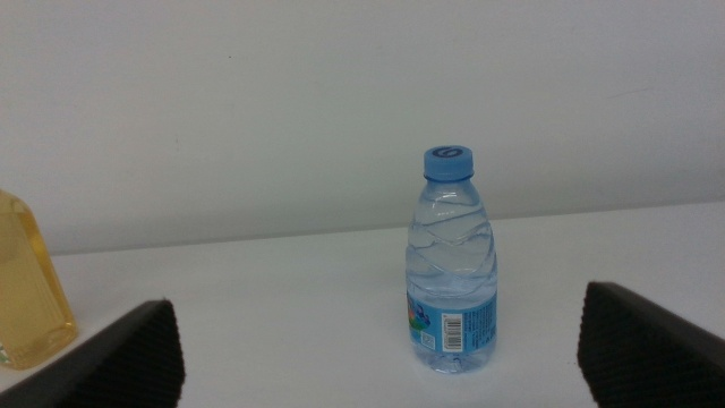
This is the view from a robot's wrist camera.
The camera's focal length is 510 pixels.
Input: To grab the blue cap near <449, 159>, should the operator jog the gripper to the right or left, as seen in the camera image?
Output: Right
Input: Which way should the gripper move sideways to bump into the bottle near <451, 270>, left or right, from the camera's view?
Output: Right
Input: From the camera's point of view, which way should the gripper move to reach the blue cap near <449, 159>, right or left?
Output: Right
